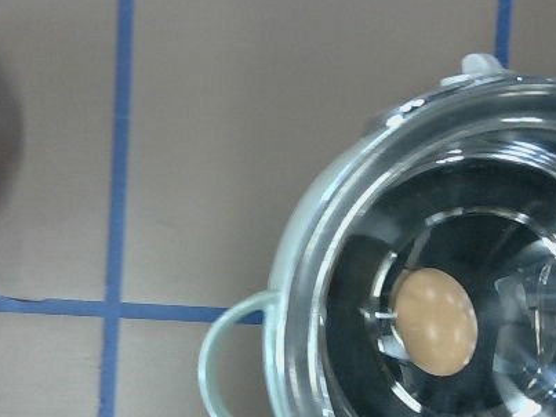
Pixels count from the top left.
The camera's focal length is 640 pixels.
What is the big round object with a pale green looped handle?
It is a cooking pot.
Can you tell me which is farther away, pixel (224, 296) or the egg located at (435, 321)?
pixel (224, 296)
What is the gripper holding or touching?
Can't tell; no gripper is clearly visible
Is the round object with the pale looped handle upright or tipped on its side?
It is sitting upright.
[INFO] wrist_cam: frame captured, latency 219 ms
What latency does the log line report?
219 ms
